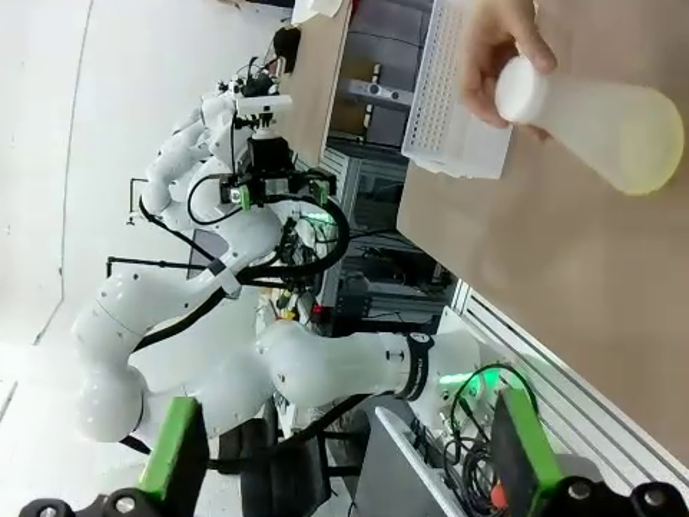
> camera to the point at 345,185 distance pls
Measure in centimetres. Answer in a sentence.
The estimated depth of the point at 345,185 from the camera is 190.5 cm.
> The point at 421,146 — depth, in centimetres? Answer in a sentence.
In this image, the depth of the point at 421,146 is roughly 87.3 cm.
> Would the point at 575,365 be farther from the viewpoint than the point at 440,90?
No.
> Let me know the depth of the point at 450,100. Measure in centimetres. Answer in a sentence.
The camera's distance to the point at 450,100 comes out to 85.7 cm.
> Tell me the distance from the viewpoint to the point at 350,298. Measure in centimetres. Answer in a sentence.
The camera's distance to the point at 350,298 comes out to 212.5 cm.
> I'd like to know the distance between the point at 345,185 and the point at 36,454. Measure in centimetres. Answer in a sentence.
The distance separating the point at 345,185 and the point at 36,454 is roughly 248.5 cm.
